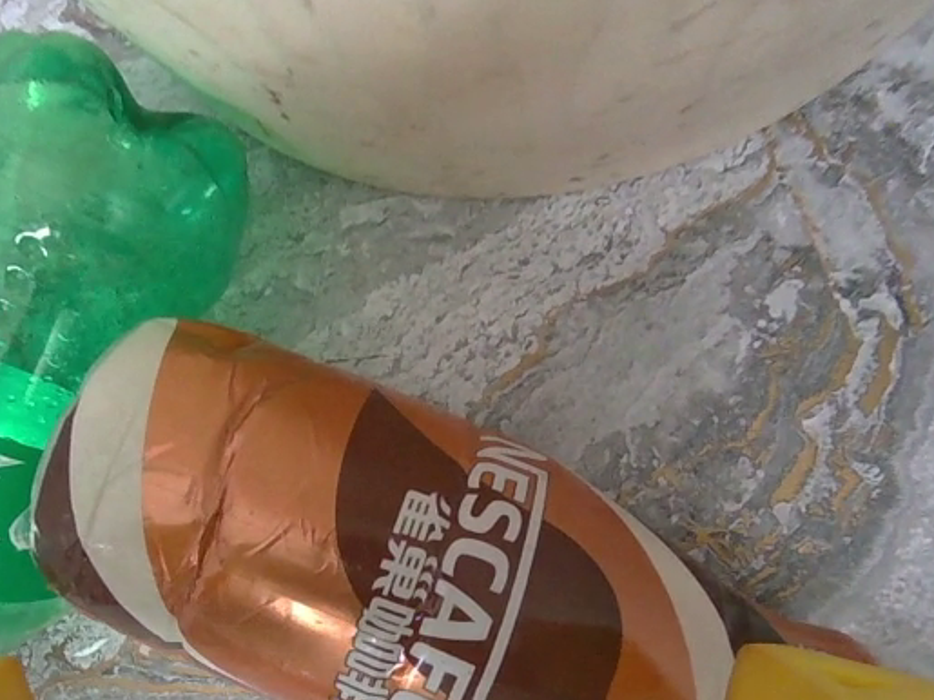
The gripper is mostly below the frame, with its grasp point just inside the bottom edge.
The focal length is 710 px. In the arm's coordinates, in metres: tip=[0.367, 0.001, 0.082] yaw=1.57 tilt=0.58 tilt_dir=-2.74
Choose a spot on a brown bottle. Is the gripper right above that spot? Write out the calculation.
Brown bottle: pixel (367, 557)
Spot straight below the gripper: (388, 676)
Gap right in the picture ≈ -0.002 m
Gap up in the picture ≈ 0.016 m
Picture right, in the arm's axes = (cos(yaw), sin(yaw)) = (cos(1.57), sin(1.57)) = (0.001, 1.000)
Picture up, in the arm's axes = (-sin(yaw), cos(yaw)) = (-1.000, 0.001)
Move = gap right × picture right + gap up × picture up = -0.002 × (0.001, 1.000) + 0.016 × (-1.000, 0.001) = (-0.016, -0.002) m
Target = tip + move = (0.367, 0.001) + (-0.016, -0.002) = (0.351, -0.001) m
Distance to move = √((-0.016)² + (-0.002)²) = 0.016 m
Lined up (within 0.02 m)? 0.016 < 0.02, so yes
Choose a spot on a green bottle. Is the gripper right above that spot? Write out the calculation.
Green bottle: pixel (82, 216)
Spot straight below the gripper: (388, 676)
Gap right in the picture ≈ -0.051 m
Gap up in the picture ≈ 0.071 m
Picture right, in the arm's axes = (cos(yaw), sin(yaw)) = (cos(1.57), sin(1.57)) = (0.001, 1.000)
Picture up, in the arm's axes = (-sin(yaw), cos(yaw)) = (-1.000, 0.001)
Move = gap right × picture right + gap up × picture up = -0.051 × (0.001, 1.000) + 0.071 × (-1.000, 0.001) = (-0.071, -0.051) m
Target = tip + move = (0.367, 0.001) + (-0.071, -0.051) = (0.296, -0.050) m
Distance to move = √((-0.071)² + (-0.051)²) = 0.087 m
Lined up (within 0.02 m)? 0.087 ≥ 0.02, so no
